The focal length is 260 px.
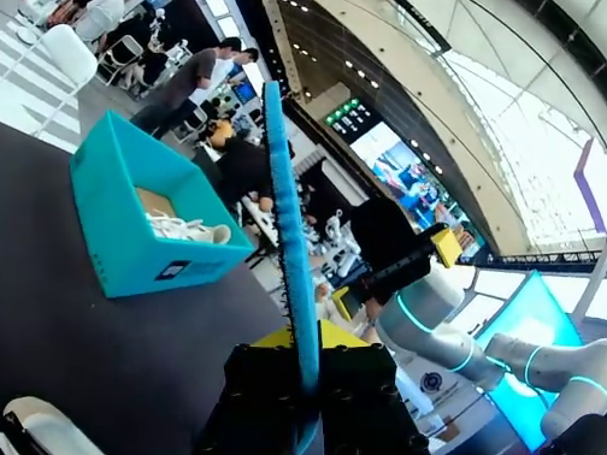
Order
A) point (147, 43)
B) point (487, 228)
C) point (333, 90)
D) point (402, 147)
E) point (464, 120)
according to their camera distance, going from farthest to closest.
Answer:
1. point (333, 90)
2. point (402, 147)
3. point (487, 228)
4. point (464, 120)
5. point (147, 43)

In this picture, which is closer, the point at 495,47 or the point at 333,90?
the point at 495,47

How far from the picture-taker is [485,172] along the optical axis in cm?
467.2

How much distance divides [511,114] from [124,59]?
7.275m

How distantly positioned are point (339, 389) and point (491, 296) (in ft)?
16.948

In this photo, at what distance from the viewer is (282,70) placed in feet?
23.987

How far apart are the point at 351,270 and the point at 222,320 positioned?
10.114ft

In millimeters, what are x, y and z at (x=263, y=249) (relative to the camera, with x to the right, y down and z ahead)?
(-353, 195, 2207)

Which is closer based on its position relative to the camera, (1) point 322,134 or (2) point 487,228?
(2) point 487,228

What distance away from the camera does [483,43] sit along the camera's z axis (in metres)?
3.084

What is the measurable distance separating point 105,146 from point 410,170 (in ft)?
23.571

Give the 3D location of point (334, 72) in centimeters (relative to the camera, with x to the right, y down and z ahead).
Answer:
(92.3, -488.2, 694.6)

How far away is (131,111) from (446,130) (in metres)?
6.384

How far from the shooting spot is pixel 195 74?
189.5 cm

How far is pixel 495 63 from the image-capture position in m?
3.178

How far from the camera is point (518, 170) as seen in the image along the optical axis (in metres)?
4.035

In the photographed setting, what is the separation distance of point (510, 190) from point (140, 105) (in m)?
7.856

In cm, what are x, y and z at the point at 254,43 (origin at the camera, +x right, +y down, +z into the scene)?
(-153.8, -549.8, 611.7)

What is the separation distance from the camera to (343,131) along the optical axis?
710.2cm

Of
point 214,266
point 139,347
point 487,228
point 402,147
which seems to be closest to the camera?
point 139,347

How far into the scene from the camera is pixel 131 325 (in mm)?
292

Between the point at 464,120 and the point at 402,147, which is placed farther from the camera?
the point at 402,147

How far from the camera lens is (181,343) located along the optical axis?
362mm
